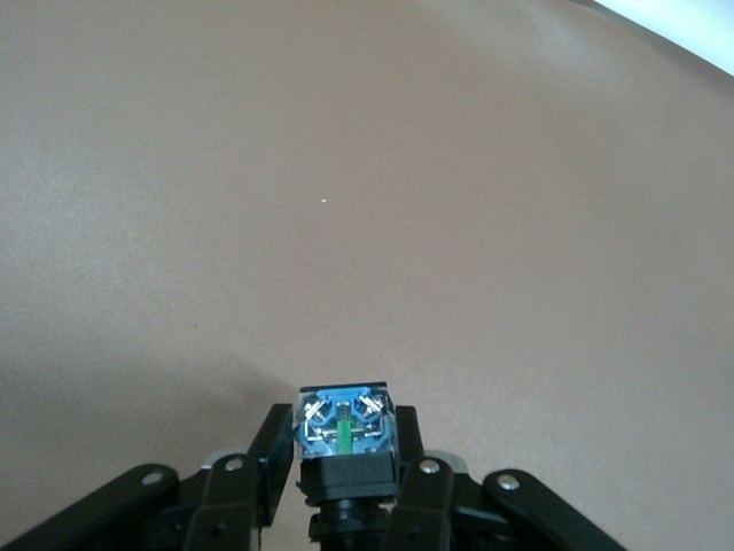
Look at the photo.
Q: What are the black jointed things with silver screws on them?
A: Gripper fingers
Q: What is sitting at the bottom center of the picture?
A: A small clear-and-blue device on a black mount
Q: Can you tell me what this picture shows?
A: A black robotic gripper with a clear-and-blue device between its fingers is seen against a mostly bare, beige-gray surface, with a bright pale patch in the top right corner.
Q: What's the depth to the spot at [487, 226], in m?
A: 0.303 m.
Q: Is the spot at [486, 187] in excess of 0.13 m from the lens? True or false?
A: True.
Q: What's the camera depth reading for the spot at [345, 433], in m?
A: 0.155 m.
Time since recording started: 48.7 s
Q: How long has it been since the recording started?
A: It has been 48.7 seconds since the recording started.
